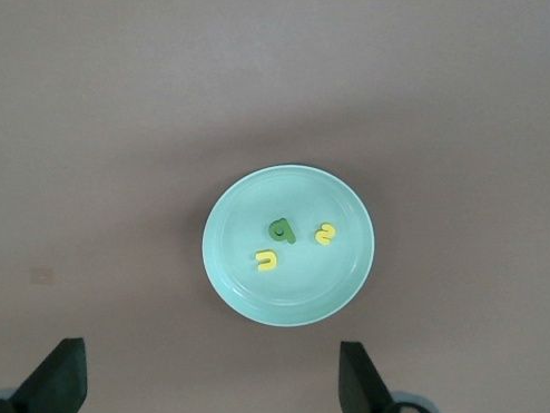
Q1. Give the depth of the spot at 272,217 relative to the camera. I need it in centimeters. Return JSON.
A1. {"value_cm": 50.8}

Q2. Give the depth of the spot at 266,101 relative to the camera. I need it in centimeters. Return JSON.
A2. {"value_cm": 47.7}

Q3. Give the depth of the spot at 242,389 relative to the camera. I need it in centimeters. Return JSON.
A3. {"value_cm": 57.4}

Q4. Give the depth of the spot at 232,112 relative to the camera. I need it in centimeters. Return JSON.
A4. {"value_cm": 47.8}

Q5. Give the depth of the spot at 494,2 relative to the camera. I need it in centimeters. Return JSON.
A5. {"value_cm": 46.3}

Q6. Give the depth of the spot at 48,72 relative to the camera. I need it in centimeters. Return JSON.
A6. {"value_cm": 45.5}

